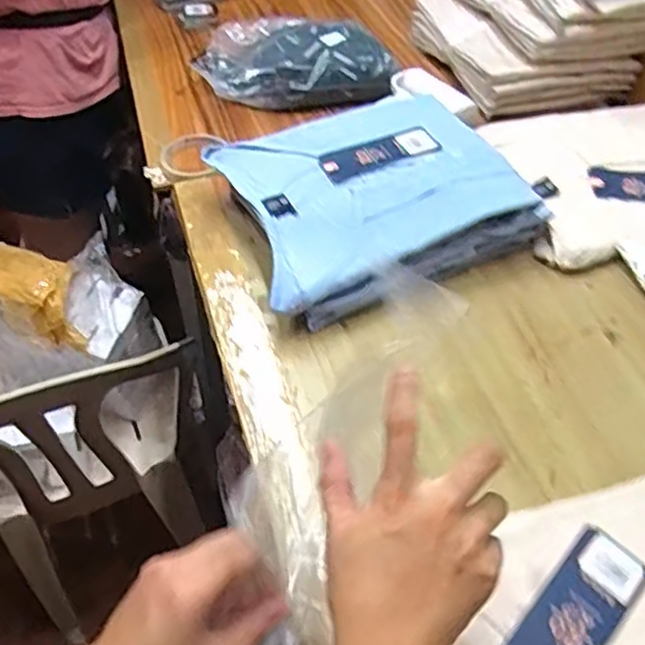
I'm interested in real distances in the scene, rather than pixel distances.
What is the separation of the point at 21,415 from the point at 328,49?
57.4cm

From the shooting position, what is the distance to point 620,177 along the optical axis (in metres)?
0.70

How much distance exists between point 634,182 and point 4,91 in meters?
0.83

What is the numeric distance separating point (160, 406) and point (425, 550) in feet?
2.78

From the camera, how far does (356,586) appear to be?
29.5 cm

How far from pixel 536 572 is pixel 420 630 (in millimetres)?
169

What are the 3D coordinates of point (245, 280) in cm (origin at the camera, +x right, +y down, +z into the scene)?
(-7.4, -4.0, 61.9)

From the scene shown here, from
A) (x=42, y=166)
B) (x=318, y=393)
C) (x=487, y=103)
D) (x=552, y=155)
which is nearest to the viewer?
(x=318, y=393)

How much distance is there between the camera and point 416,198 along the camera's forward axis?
61.0 centimetres

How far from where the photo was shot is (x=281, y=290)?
22.13 inches

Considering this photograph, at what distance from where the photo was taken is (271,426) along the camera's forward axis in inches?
20.74

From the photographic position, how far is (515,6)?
827mm

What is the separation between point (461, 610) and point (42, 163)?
167.0cm

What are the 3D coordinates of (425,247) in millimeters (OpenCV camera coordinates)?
(94, -69, 587)

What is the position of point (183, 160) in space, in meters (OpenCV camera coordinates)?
(-0.171, -0.199, 0.791)

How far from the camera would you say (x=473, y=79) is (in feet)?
2.74

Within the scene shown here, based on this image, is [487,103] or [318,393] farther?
[487,103]

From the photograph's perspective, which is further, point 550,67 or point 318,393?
point 550,67

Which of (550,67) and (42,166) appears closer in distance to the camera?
(550,67)

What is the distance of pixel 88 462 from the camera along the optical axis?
1.00 m

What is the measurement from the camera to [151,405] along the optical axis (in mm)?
1091

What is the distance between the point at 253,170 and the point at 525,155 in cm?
30.8

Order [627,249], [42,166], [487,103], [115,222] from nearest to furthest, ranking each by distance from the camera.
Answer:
[627,249], [487,103], [42,166], [115,222]
